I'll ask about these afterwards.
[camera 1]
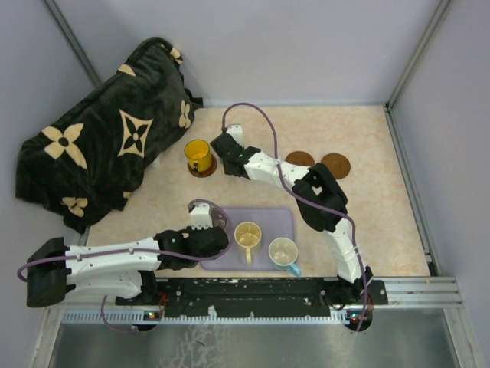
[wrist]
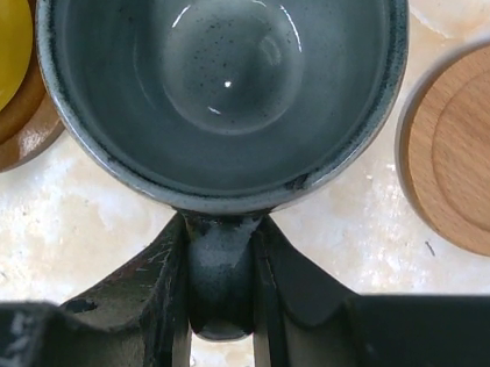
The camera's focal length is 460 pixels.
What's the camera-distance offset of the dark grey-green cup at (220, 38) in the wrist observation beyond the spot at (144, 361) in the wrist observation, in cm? Roughly 5.2 centimeters farther from the camera.
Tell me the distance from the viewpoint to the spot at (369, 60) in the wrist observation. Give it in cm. That's 10.1 centimeters.
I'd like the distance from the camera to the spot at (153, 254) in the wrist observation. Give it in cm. 10.4 centimeters or so.
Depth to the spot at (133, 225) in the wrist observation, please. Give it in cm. I'd estimate 19.7 centimeters.
